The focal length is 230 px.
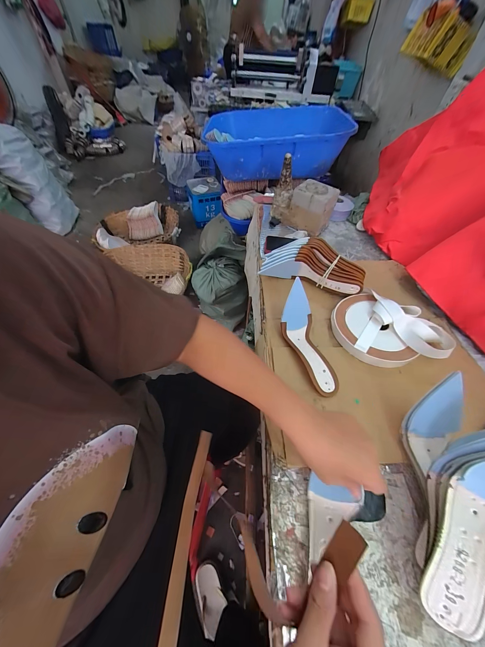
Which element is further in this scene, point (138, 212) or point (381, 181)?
point (138, 212)

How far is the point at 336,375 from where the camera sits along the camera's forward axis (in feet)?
1.46

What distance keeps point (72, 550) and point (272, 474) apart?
257 millimetres

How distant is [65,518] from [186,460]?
37.3cm

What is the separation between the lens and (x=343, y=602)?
20.1 cm

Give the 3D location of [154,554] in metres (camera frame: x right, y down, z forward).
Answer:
(-0.156, 0.409, 0.407)

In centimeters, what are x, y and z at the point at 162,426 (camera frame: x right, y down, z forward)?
(-17.0, 21.8, 48.7)

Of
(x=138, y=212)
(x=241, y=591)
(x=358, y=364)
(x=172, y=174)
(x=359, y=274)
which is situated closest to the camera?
(x=358, y=364)

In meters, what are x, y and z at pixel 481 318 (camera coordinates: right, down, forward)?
(0.503, -0.011, 0.483)

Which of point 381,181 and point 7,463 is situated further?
point 381,181

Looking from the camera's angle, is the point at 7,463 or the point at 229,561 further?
the point at 229,561

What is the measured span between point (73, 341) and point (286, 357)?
0.37 meters

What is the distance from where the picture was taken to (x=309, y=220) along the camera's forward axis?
724 mm

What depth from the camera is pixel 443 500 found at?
290 millimetres

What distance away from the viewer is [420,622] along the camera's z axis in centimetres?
28.0

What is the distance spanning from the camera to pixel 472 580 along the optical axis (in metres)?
0.25

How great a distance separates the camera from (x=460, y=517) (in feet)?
0.90

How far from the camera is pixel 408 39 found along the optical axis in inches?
35.93

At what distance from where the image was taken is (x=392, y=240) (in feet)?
2.20

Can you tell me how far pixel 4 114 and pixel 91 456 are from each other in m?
2.82

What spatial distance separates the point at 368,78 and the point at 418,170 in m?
1.44

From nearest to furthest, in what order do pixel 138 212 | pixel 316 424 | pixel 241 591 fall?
pixel 316 424, pixel 241 591, pixel 138 212

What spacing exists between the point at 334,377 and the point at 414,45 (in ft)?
4.38
